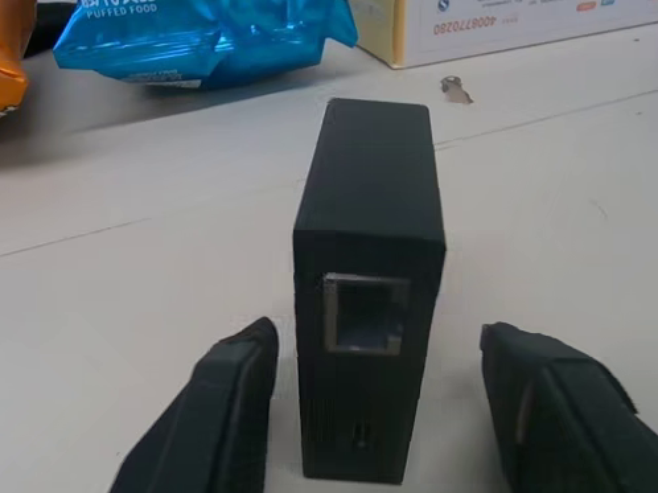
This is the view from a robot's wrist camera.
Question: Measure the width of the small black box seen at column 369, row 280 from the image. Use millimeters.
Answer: 20 mm

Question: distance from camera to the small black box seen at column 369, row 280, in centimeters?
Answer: 7.1 cm

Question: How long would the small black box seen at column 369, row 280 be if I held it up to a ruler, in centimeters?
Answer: 7.3 cm

